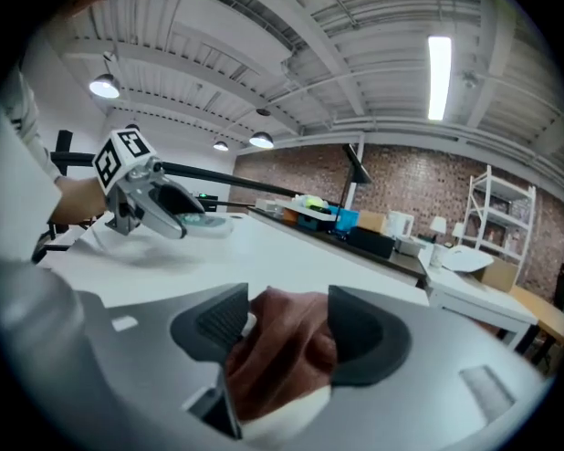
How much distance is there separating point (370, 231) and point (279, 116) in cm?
344.7

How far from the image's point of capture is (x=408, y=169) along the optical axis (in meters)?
1.795

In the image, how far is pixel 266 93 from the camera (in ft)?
7.247

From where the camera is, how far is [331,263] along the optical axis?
13.55 inches

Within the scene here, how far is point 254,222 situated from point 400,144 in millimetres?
2992

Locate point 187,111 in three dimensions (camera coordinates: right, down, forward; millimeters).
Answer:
(-2746, -3227, 2778)

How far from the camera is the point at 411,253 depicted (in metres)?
0.554

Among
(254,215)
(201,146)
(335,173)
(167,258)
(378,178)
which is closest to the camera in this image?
(167,258)

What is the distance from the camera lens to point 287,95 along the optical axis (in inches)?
69.93

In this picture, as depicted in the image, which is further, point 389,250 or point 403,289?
point 389,250

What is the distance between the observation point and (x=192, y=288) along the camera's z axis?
0.171m

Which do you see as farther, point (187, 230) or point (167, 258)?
point (167, 258)

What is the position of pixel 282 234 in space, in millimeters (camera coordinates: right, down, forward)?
(2, 33, 517)

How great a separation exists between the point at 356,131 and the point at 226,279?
330.3 centimetres

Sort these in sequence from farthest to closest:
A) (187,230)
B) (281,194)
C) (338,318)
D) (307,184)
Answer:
1. (307,184)
2. (281,194)
3. (187,230)
4. (338,318)

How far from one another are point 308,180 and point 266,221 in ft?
8.893

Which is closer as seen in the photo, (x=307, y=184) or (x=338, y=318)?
(x=338, y=318)

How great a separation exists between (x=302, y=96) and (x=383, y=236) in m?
2.630

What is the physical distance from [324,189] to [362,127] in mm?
1537

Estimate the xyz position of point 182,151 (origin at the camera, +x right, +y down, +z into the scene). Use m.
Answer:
(-3.680, -2.683, 4.012)

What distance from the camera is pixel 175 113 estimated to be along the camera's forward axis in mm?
3070

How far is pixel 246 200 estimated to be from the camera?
194.20 inches

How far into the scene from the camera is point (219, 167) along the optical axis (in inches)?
200.98
